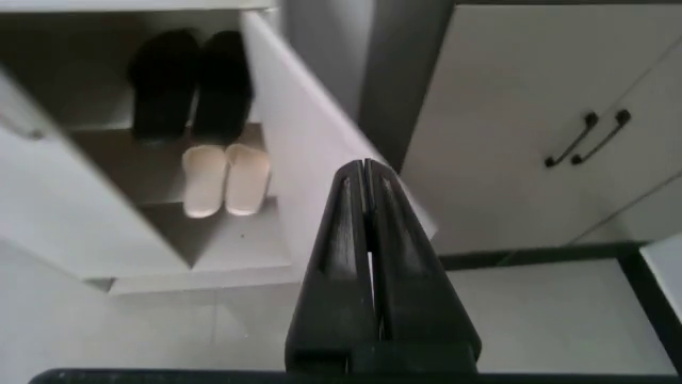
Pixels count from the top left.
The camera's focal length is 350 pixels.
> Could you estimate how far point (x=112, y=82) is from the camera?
0.527 metres from the camera.
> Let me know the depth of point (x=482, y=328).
0.908 metres, roughly.
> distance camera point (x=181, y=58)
The camera is 0.514 metres from point (x=181, y=58).
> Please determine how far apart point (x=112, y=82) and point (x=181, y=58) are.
My estimate is 0.116 metres.
